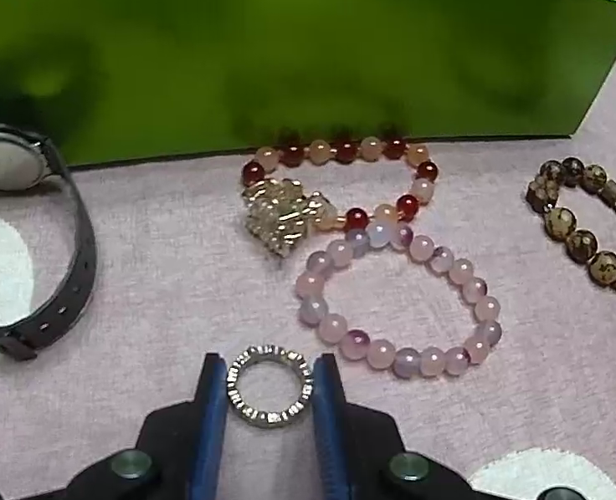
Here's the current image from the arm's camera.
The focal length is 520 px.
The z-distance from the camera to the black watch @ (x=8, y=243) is 142 millimeters.
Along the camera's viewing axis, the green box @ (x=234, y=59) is 144 millimeters out.
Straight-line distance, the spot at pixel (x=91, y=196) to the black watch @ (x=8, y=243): 32 millimeters.
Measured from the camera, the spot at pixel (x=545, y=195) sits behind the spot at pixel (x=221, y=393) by 72 millimeters.
